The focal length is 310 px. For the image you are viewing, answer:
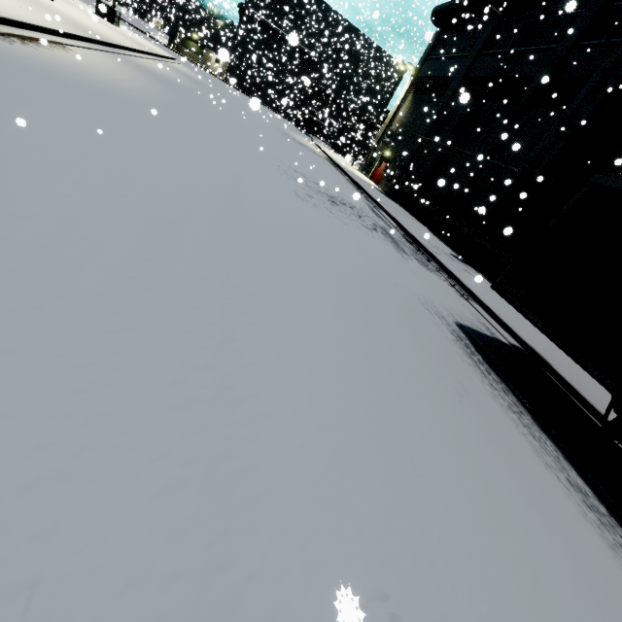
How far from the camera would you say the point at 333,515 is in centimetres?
234

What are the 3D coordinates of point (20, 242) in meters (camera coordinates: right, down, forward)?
(-2.71, -0.64, 2.91)

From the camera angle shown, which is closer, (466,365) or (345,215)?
(466,365)

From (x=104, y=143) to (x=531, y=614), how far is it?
853cm

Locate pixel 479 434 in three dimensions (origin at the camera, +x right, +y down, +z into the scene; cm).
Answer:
(230, 169, 424)

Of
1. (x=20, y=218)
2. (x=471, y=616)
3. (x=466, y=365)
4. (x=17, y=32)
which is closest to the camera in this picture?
(x=471, y=616)

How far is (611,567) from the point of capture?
3449 millimetres

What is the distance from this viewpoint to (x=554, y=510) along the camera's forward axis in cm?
374

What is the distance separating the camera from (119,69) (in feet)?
40.7

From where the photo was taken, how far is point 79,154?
492 centimetres

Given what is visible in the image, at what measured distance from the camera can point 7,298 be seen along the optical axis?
7.85 feet

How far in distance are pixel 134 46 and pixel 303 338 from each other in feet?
85.5

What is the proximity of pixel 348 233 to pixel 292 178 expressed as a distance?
4.36 m

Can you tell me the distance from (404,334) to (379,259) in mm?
4020

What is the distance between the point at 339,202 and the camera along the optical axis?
1341 cm

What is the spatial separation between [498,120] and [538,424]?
65.4 ft

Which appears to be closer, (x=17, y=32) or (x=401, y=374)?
(x=401, y=374)

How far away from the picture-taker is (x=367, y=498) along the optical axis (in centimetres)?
260

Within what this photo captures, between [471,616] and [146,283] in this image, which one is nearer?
[471,616]

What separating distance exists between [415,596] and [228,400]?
195 cm

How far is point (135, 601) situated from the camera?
1.51m

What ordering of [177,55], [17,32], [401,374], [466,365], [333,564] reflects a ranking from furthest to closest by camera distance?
[177,55] → [17,32] → [466,365] → [401,374] → [333,564]

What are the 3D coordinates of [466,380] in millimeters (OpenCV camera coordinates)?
(2706, 1213, 5430)
